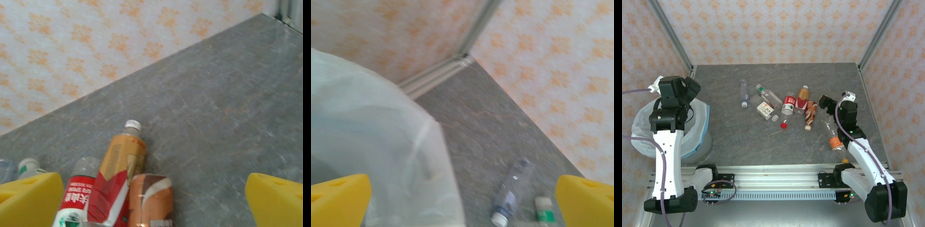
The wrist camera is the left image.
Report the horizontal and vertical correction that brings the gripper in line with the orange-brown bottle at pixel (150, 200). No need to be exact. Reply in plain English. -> Translate 0.00 m to the left and 0.13 m down.
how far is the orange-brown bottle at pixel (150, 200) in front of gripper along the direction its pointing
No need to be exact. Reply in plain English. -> Looks like 0.09 m.
